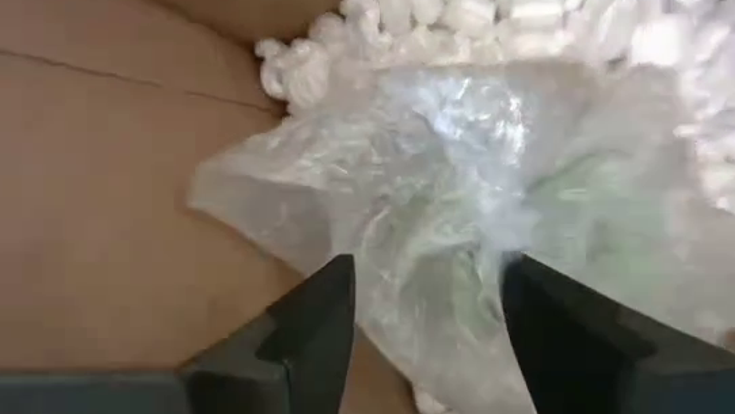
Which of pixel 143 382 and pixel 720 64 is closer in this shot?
pixel 143 382

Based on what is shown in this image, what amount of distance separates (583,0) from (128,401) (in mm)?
213

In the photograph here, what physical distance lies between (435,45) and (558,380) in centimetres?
17.1

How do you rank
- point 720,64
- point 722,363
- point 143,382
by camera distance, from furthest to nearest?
point 720,64, point 722,363, point 143,382

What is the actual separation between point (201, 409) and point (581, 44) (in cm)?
20.7

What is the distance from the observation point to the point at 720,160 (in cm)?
19.1

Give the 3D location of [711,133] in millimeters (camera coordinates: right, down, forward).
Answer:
(155, -33, 189)

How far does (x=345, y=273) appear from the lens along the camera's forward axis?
0.090 m

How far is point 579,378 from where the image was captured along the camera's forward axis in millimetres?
69

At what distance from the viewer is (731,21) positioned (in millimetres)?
180

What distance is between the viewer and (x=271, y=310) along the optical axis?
7.4cm

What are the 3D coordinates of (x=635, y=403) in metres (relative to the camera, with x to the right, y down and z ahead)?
(0.035, 0.026, 0.056)

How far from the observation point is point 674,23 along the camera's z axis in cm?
17.9

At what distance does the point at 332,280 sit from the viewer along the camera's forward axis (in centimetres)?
8.6

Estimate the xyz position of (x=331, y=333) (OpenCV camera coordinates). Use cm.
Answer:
(-0.6, 2.2, 7.7)

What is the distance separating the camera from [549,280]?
8.6cm

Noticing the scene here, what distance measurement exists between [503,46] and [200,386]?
20.1cm

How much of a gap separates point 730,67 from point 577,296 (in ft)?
0.579

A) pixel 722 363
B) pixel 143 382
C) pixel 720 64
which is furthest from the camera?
pixel 720 64

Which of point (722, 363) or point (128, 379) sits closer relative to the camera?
point (128, 379)

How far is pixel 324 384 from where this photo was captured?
7.4 cm
